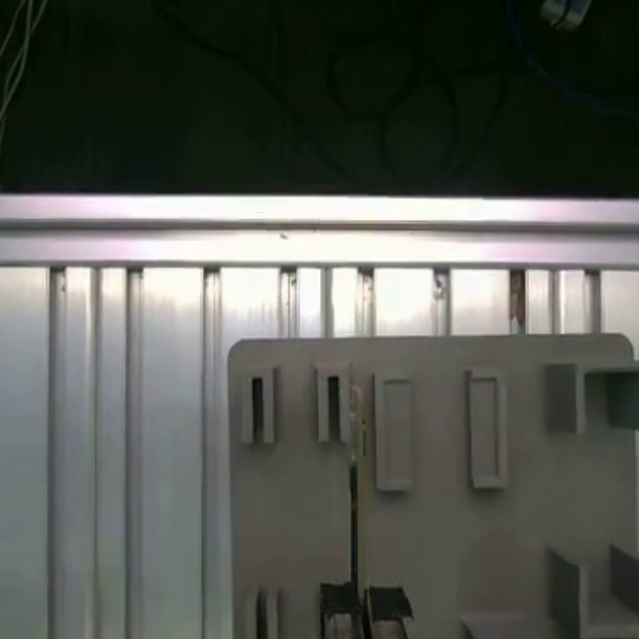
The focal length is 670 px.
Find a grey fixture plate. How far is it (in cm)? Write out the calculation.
Pixel: (499, 487)
Endpoints: (232, 512), (634, 509)
Apparent size = sqrt((634 - 232)^2 + (512 - 509)^2) = 402 px
Physical size: about 20.5 cm
Depth = focal length * physical size / apparent size = 670 * 20.5 / 402 = 34.2 cm
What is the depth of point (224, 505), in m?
0.346
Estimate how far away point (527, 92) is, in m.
1.188
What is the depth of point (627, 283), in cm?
35.1
